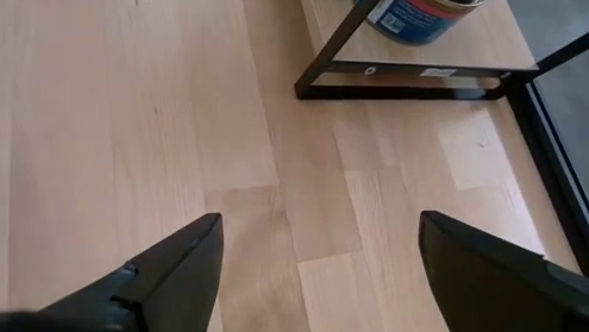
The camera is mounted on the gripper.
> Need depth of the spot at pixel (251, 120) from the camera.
25 centimeters from the camera.
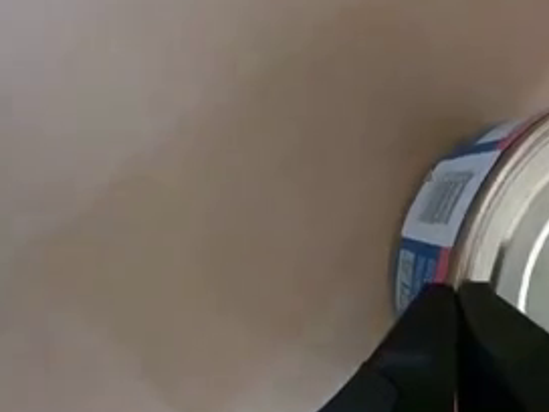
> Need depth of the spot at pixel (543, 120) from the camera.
11 centimeters from the camera.
